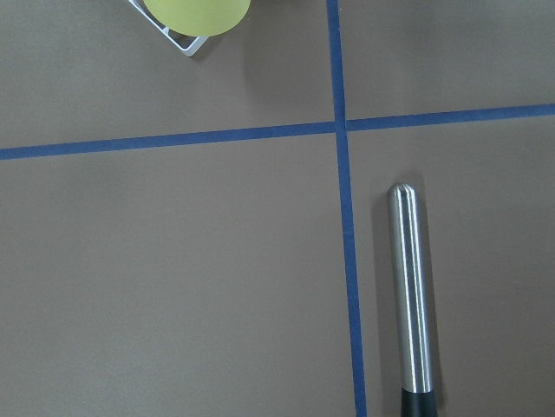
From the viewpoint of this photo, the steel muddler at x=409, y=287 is 34 centimeters away.
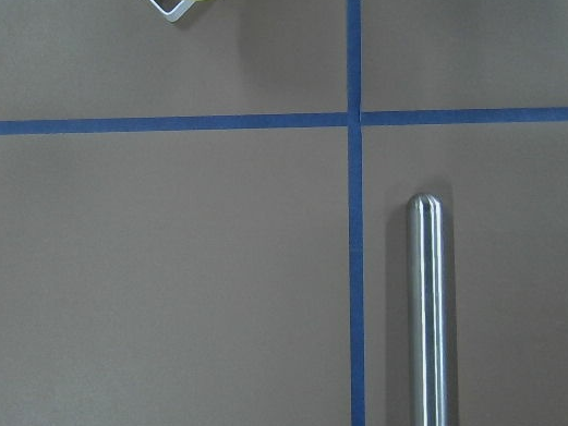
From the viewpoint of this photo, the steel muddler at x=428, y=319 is 35 centimeters away.
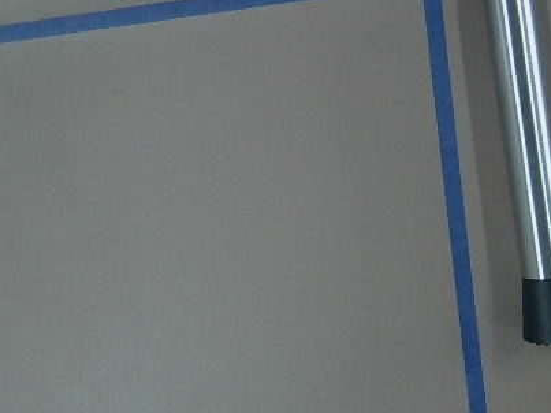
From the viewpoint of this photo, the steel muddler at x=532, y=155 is 33 centimeters away.
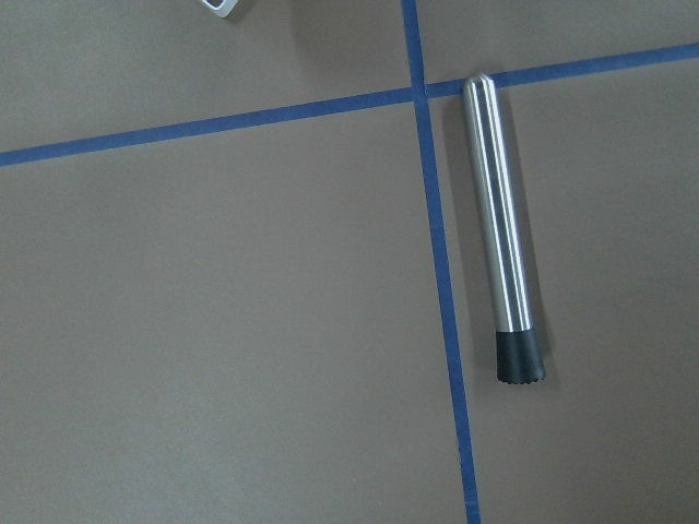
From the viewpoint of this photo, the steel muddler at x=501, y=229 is 35 centimeters away.
